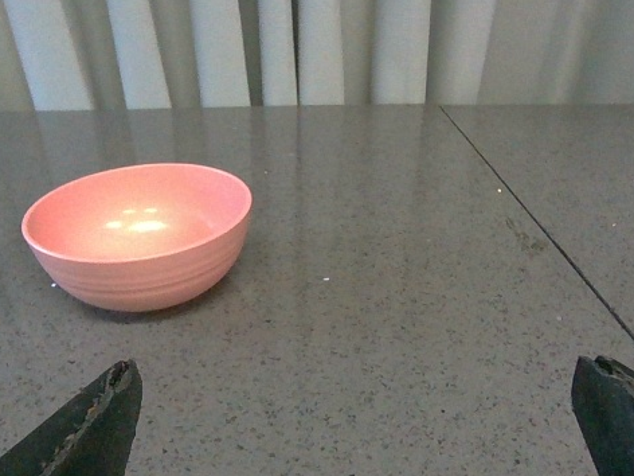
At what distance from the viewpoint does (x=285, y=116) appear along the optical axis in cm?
67.0

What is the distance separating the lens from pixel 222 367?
0.28 m

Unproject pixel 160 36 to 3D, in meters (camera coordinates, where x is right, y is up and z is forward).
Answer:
(-0.206, 0.264, 0.699)

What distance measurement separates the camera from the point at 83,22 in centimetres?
68.7

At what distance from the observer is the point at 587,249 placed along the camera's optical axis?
0.39 metres

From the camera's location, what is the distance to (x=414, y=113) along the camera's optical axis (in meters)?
0.68

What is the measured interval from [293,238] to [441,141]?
27.2 cm

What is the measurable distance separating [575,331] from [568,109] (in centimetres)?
49.4

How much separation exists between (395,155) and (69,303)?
14.03 inches

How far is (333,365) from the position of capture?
0.924 feet

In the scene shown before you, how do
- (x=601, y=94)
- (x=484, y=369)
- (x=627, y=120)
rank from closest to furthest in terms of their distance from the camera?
(x=484, y=369)
(x=627, y=120)
(x=601, y=94)

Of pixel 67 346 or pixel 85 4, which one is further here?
pixel 85 4

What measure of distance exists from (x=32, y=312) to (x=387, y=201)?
0.29 meters

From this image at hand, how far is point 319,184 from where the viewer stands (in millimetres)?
494

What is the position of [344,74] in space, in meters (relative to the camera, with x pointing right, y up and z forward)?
(0.037, 0.223, 0.737)

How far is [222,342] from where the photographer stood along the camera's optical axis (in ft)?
0.98

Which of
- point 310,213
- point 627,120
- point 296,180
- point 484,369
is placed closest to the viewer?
point 484,369

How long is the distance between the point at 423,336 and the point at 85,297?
0.636ft

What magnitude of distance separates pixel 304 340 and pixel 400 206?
192 millimetres

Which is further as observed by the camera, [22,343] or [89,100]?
[89,100]

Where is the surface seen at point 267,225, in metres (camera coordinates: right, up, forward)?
(-0.039, 0.010, 0.422)

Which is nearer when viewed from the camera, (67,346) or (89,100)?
(67,346)

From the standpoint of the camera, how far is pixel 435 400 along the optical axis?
0.854ft
